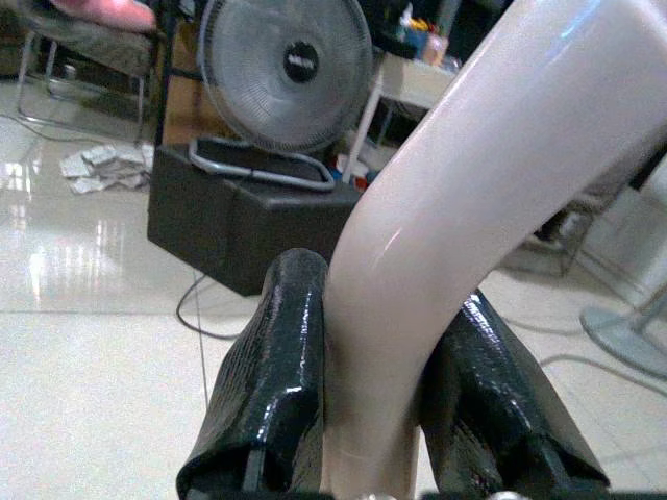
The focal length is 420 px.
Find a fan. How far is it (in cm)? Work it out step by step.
Position in the image: (285, 74)
Endpoints: (204, 83), (363, 97)
Span in the image = sqrt((363 - 204)^2 + (97 - 83)^2) = 160 px
Actual span: about 39.2 cm
Distance from the camera = focal length * actual span / span in the image = 420 * 39.2 / 160 = 102.9 cm
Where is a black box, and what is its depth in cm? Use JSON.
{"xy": [250, 224], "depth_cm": 100.4}
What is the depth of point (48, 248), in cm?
103.9
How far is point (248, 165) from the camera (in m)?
1.058
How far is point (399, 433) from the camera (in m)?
0.074
